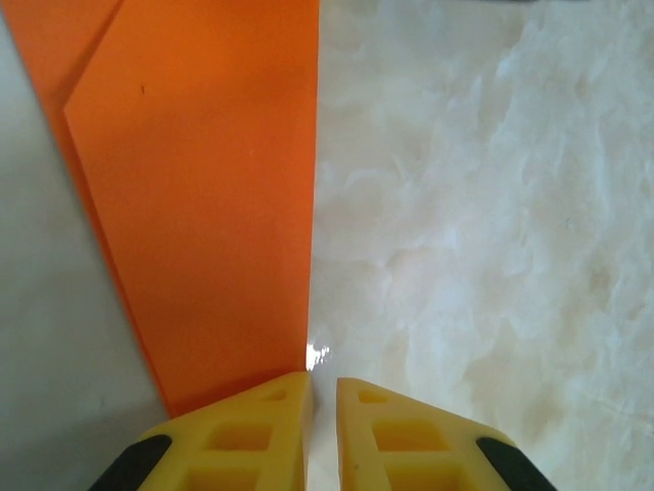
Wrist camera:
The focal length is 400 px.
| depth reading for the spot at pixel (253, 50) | 8.7 cm |
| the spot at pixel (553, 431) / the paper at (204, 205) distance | 16.4 cm |
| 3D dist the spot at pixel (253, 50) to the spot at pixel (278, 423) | 7.5 cm |
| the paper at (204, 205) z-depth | 8.2 cm |
